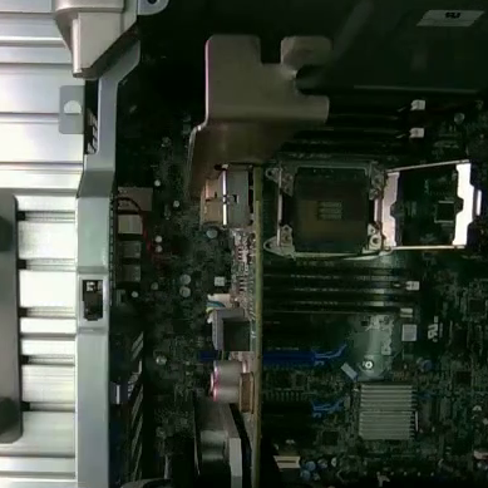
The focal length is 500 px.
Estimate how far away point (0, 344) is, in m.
0.407
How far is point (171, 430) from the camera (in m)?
0.397
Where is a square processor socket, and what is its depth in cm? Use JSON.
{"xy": [331, 207], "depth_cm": 38.4}
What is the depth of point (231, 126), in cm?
10.3
